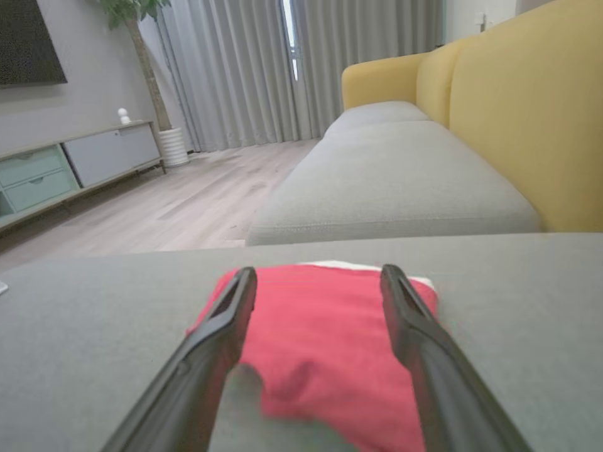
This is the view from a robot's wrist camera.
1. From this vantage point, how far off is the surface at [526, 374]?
18.8 cm
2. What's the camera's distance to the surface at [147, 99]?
333.7 cm
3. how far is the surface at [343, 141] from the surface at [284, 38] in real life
276.4 cm
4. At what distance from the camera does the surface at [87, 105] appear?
268.3 cm
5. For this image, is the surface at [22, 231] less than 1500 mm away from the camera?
no
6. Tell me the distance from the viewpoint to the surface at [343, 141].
113.9 cm
